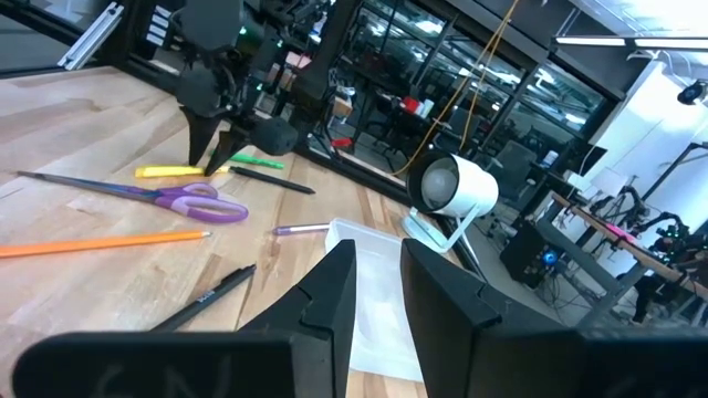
To slide the black pen seen at <241, 274> toward the centre of the photo, which side of it should I push, right or left?

left

Someone sees this photo directly on a screen. Which half, left or right, should they look at to find the orange pencil seen at <158, 238>?

left

If the pale purple pen seen at <289, 230> were pulled directly toward the orange pencil seen at <158, 238>, would it move to the left or right in the image?

left

Within the frame, could more equal-width items be lined up side by side to the right of the black pen seen at <241, 274> than to its left?

yes

